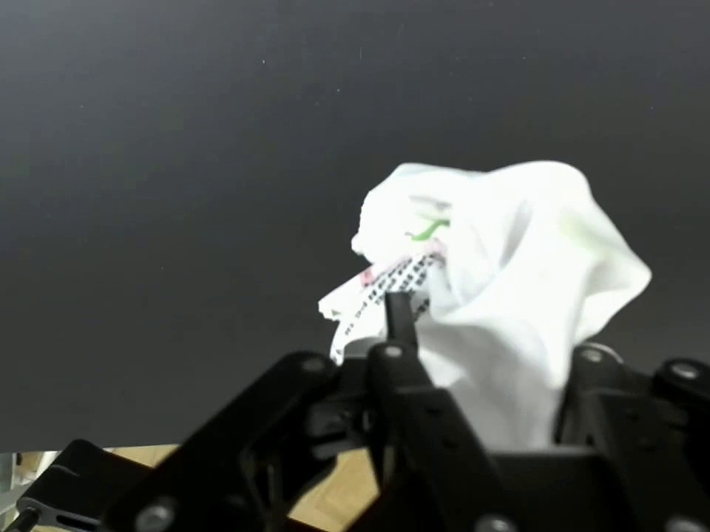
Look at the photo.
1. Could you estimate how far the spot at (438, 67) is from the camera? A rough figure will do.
38 cm
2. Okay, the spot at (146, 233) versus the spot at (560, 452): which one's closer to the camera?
The spot at (560, 452)
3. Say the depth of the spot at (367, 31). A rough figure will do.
37 cm
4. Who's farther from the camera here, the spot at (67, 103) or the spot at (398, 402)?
The spot at (67, 103)
